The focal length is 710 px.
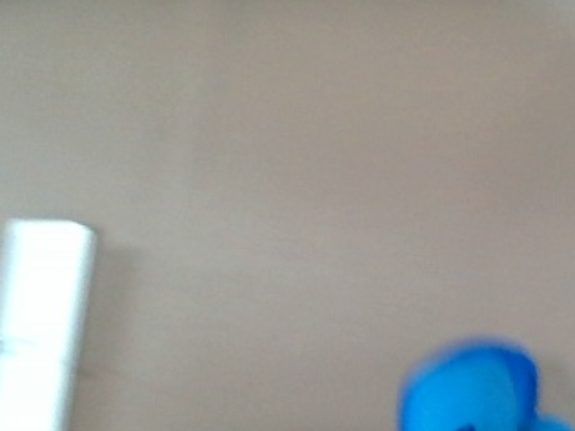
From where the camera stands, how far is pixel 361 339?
1.784ft

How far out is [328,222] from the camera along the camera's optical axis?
589mm

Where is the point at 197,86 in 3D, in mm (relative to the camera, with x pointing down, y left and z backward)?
(-121, 83, -713)

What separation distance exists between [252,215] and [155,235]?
11.3 centimetres

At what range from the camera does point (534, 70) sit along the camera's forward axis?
0.52m

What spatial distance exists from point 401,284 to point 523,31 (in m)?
0.21

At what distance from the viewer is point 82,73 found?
81.6cm

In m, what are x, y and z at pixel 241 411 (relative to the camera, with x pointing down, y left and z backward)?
(0.166, 0.039, -0.592)

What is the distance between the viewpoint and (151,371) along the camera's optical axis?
659 mm

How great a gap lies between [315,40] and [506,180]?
0.23m

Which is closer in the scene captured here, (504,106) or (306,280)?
(504,106)

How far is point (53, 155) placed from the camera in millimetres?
812

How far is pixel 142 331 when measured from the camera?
0.68 metres

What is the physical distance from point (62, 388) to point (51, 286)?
0.11 metres

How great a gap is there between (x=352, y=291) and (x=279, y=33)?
25.6 centimetres

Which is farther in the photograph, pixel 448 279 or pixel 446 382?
pixel 448 279

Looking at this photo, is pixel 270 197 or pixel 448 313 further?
pixel 270 197

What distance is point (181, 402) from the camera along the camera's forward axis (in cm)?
63.2

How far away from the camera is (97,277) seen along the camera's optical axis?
72.9 centimetres

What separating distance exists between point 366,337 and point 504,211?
0.471 feet

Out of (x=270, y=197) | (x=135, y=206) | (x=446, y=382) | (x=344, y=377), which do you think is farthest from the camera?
(x=135, y=206)

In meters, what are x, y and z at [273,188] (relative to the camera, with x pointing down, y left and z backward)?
(-0.023, 0.010, -0.630)

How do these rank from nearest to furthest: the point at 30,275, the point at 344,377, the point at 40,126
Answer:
1. the point at 344,377
2. the point at 30,275
3. the point at 40,126
